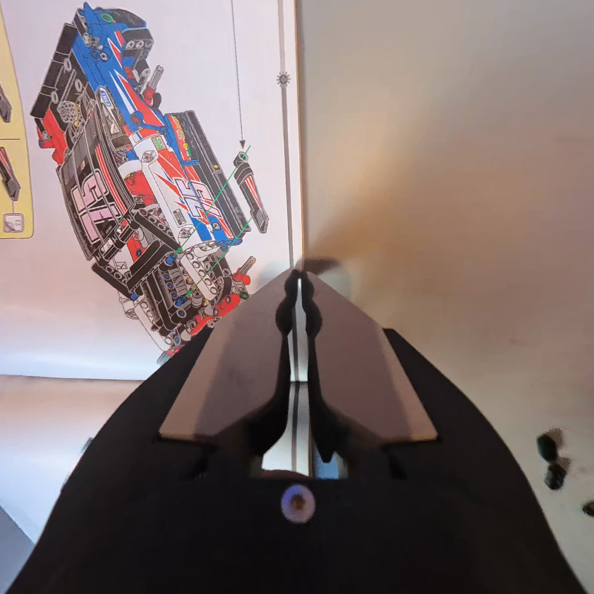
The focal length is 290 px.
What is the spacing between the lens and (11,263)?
0.488 ft

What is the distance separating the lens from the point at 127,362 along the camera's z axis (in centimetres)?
15.1

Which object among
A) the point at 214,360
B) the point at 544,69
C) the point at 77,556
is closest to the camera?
the point at 77,556

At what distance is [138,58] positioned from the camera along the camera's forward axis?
13.8 centimetres

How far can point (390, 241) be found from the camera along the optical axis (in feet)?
0.48

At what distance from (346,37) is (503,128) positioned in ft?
0.27

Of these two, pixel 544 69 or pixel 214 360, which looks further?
pixel 544 69

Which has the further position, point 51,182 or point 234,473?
point 51,182

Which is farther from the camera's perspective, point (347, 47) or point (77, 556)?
point (347, 47)

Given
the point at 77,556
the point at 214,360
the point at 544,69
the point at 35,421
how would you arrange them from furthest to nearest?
the point at 35,421, the point at 544,69, the point at 214,360, the point at 77,556

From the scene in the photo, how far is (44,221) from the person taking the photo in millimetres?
145

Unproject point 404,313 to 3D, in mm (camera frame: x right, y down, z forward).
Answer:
(58, 9, 154)

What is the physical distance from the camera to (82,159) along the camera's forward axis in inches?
5.65

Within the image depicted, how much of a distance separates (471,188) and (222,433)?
0.15 m

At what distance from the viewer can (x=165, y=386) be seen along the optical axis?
0.08 m

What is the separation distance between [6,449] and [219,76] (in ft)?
0.72

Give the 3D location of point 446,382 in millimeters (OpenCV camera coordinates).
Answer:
(40, 23, 76)

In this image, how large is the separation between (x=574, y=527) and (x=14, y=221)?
0.36 metres

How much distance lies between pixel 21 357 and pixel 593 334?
299mm

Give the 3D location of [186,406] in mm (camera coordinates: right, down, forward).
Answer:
(-27, 27, 71)

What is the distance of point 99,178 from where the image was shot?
142 mm

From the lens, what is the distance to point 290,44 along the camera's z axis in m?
0.13

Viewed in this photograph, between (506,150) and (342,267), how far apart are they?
0.09 m
